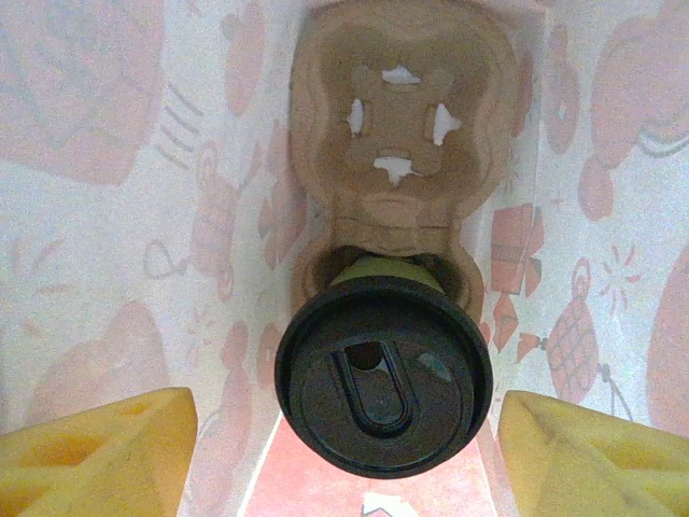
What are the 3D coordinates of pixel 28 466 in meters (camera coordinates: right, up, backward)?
(-0.045, -0.030, -0.060)

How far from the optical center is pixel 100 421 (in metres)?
0.07

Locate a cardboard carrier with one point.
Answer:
(401, 140)

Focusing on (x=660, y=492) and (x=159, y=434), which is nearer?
(x=660, y=492)

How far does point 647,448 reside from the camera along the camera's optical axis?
2.74 inches

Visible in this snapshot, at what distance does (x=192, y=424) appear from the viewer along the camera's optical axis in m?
0.09

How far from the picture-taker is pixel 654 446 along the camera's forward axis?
2.71 inches

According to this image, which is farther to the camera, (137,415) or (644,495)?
(137,415)

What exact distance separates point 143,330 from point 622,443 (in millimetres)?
104

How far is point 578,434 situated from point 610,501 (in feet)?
0.04

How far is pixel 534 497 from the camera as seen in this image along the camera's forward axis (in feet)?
0.26

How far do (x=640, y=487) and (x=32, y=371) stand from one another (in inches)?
3.83

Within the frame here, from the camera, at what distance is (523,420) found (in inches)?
3.25

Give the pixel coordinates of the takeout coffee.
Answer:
[382, 372]

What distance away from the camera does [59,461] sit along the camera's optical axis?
7.2cm

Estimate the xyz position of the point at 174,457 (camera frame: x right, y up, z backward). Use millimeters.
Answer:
(-34, -40, -84)

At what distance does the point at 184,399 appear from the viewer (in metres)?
0.09

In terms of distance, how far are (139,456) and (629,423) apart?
0.279 ft
